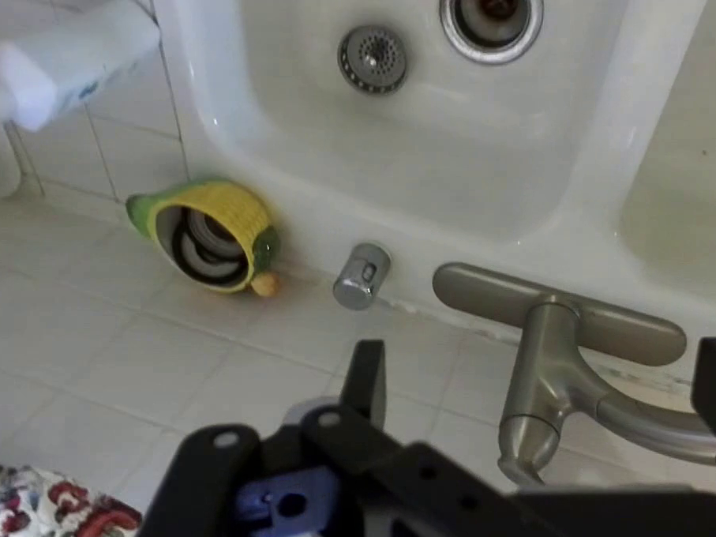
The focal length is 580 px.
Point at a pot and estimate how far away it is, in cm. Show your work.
Position in the image: (234, 207)
Edge pixels: (198, 282), (206, 178)
Apparent span = √((206 − 198)² + (282 − 178)²) = 104 px
True span ≈ 10.8 cm
Depth = focal length × true span / apparent span = 580 × 10.8 / 104 = 60.2 cm
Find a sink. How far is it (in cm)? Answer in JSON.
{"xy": [640, 134], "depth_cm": 42.1}
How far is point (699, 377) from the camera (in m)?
0.158
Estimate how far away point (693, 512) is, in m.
0.091
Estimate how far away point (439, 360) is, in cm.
59.9
